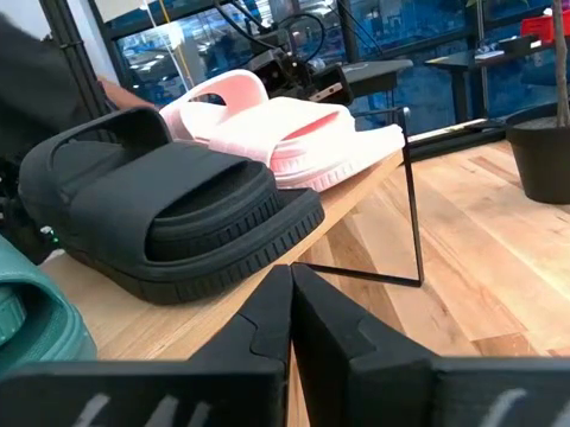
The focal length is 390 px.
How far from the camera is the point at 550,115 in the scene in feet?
1.708

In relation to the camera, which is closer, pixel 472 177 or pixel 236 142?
pixel 236 142

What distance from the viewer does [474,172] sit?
2.073ft

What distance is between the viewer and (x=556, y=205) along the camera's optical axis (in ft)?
1.581

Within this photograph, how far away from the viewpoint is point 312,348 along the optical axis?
7.8 cm

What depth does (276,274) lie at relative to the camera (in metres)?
0.099

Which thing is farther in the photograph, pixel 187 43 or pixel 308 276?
pixel 187 43

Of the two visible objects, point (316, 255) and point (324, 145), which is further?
point (316, 255)

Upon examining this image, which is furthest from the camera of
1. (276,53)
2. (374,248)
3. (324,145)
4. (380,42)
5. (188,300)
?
(380,42)

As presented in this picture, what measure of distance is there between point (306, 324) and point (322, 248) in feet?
1.458

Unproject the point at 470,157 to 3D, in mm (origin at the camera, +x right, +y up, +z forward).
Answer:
(322, 98, 694)

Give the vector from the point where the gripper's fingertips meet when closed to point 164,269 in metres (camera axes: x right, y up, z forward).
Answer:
(-0.059, -0.008, 0.068)

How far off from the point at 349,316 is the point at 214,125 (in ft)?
0.955

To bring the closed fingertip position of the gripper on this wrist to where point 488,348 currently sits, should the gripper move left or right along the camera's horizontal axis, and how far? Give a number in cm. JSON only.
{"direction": "right", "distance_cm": 15.7}

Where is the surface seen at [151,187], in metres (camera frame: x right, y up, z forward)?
(-0.072, 0.014, 0.203)

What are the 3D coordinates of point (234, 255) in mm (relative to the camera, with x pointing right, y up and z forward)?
(-24, -20, 179)

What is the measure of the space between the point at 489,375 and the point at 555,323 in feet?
1.152

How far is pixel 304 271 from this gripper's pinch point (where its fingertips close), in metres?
0.009

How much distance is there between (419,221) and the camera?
526mm

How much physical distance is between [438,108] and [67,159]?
3.731 metres

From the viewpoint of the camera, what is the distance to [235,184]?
0.665 feet

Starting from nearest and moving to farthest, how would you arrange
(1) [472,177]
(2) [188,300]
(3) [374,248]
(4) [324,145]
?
(2) [188,300]
(4) [324,145]
(3) [374,248]
(1) [472,177]

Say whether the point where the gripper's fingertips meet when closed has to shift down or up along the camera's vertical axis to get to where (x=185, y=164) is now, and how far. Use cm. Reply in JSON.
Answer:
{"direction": "up", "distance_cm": 4.8}

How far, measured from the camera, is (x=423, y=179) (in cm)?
66.0

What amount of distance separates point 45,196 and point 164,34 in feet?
12.968

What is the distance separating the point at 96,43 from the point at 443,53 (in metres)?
3.234

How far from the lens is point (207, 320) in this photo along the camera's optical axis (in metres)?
0.175
